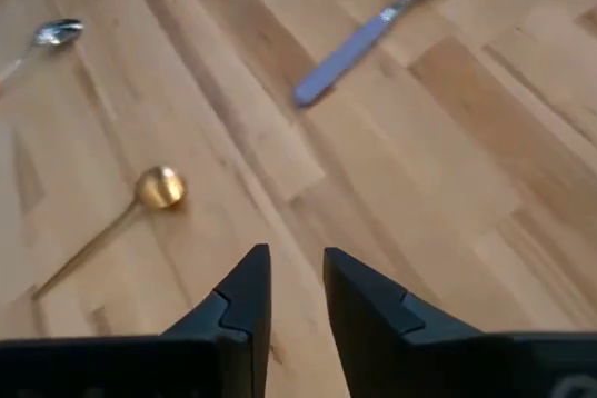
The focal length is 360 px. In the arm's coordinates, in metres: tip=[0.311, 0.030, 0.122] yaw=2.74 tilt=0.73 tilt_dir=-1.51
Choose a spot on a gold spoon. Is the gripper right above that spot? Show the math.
Gold spoon: at (159, 188)
Going straight down, the gripper lands at: (365, 281)
Error right in the picture: about -0.157 m
Error up in the picture: about 0.076 m
Picture right, in the arm's axes = (cos(yaw), sin(yaw)) = (cos(2.74), sin(2.74)) = (-0.920, 0.391)
Picture up, in the arm's axes = (-sin(yaw), cos(yaw)) = (-0.391, -0.920)
Move = error right * picture right + error up * picture up = -0.157 * (-0.920, 0.391) + 0.076 * (-0.391, -0.920) = (0.115, -0.131) m
New position = tip + move = (0.311, 0.030) + (0.115, -0.131) = (0.426, -0.101) m
Distance to move = sqrt(0.115^2 + (-0.131)^2) = 0.174 m
Lined up (within 0.02 m)? 0.174 >= 0.02, so no
